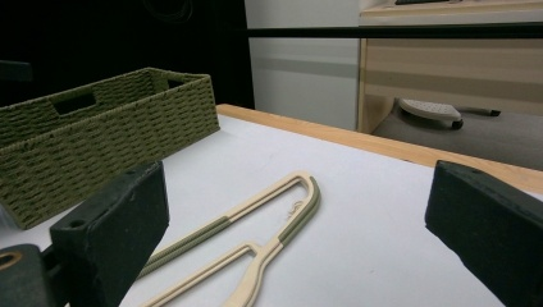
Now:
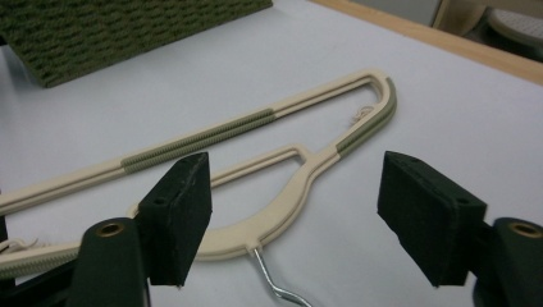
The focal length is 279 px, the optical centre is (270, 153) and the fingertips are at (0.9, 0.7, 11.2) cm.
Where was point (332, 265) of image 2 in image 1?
out of view
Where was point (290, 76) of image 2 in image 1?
[238, 185]
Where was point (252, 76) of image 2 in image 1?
[209, 190]
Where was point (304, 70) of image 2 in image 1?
[249, 179]
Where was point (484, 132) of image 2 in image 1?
[386, 206]
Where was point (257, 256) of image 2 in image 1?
out of view
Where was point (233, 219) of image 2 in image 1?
out of view
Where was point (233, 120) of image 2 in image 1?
[196, 231]
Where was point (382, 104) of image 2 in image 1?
[309, 197]
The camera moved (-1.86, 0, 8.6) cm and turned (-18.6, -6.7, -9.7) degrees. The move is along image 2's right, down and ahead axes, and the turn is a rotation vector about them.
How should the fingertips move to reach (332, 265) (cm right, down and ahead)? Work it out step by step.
In image 1: out of view, so can't triangulate
Estimated depth: about 18.8 cm
Right of the camera = (x - centre x) * depth / focal length = (332 - 270) * 18.8 / 279 = 4.2 cm
Down from the camera = (y - centre y) * depth / focal length = (265 - 153) * 18.8 / 279 = 7.5 cm
Offset = (right, down, depth) - fingertips = (4.2, 7.5, 18.8) - (0.9, 0.7, 11.2) = (3.3, 6.8, 7.6) cm
Would closing now pinch that exact spot? no
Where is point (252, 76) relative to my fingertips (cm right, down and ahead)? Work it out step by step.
In image 1: (209, 190)
Lens distortion: small
Corrected for the turn = (209, 190) rotated by (18.6, 6.7, 9.7) degrees = (244, 91)
Parallax in y = 91 - 76 = 15 px
Pixels from centre = 91 - 153 = -62 px
Depth = (focal length * move down - pixels from centre * move ahead) / parallax = (279 * 0 - (-62) * 8.6) / 15 = (0 - (-533.2)) / 15 = 533.2 / 15 = 35.5 cm
Right of the camera = (x - centre x) * depth / focal length = (252 - 270) * 35.5 / 279 = -2.3 cm
Down from the camera = (y - centre y) * depth / focal length = (76 - 153) * 35.5 / 279 = -9.8 cm
Offset = (right, down, depth) - fingertips = (-2.3, -9.8, 35.5) - (0.9, 0.7, 11.2) = (-3.2, -10.5, 24.3) cm
Would closing now pinch that exact spot? no
